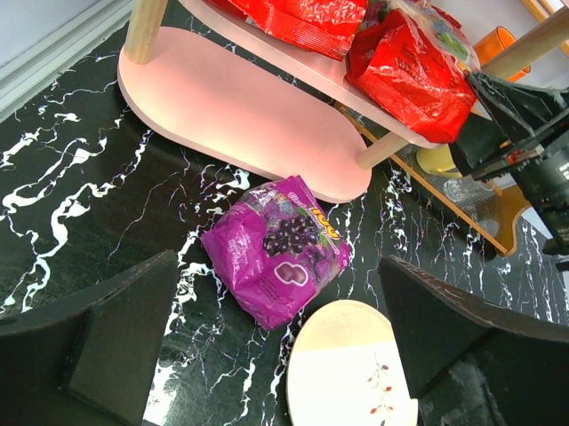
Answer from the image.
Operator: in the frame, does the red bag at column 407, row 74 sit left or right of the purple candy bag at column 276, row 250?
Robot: right
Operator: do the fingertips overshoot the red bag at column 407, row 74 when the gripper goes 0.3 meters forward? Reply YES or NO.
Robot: YES
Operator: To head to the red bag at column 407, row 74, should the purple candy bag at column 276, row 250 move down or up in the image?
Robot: up
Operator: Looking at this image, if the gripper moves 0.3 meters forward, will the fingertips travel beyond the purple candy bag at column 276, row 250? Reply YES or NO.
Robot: YES
